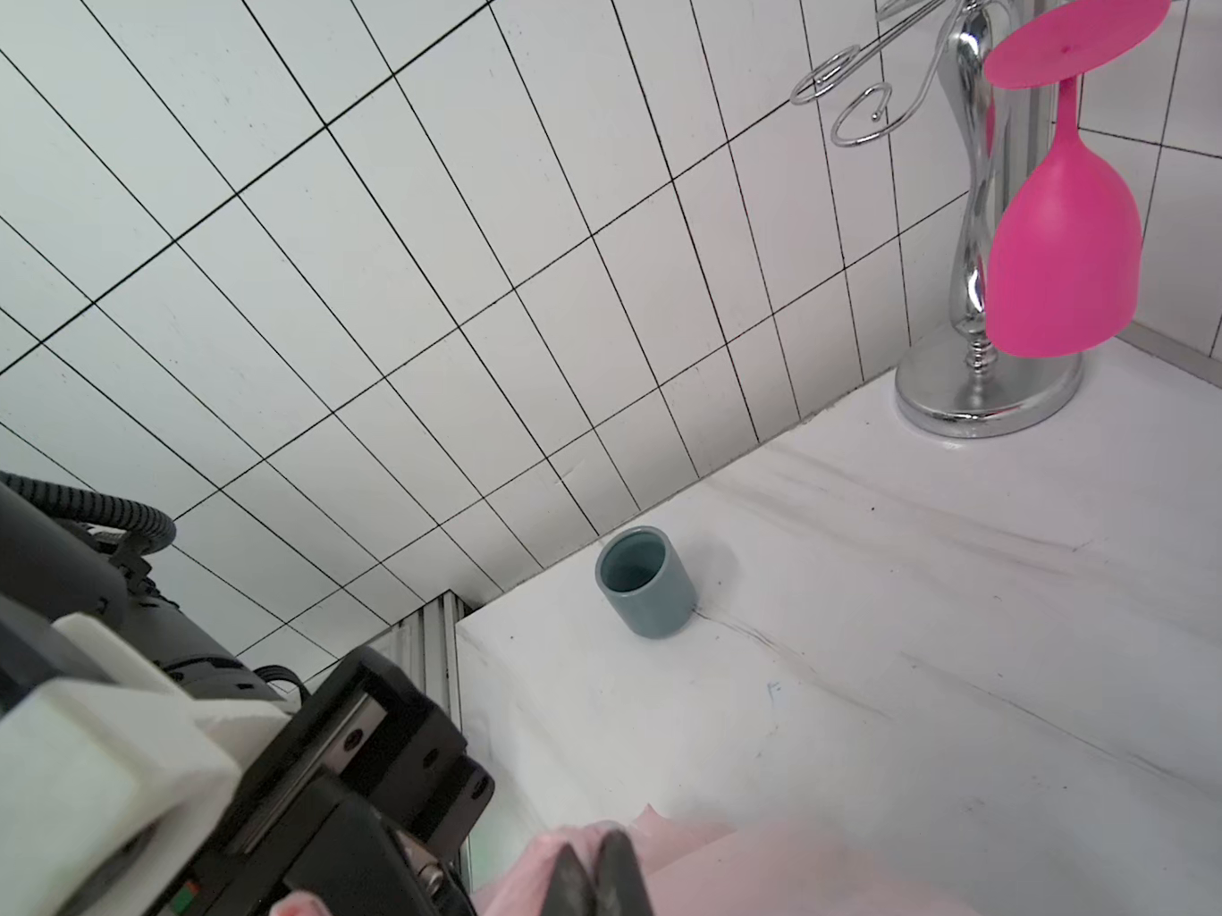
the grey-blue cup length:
4 inches
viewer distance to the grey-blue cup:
21 inches
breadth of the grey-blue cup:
3 inches
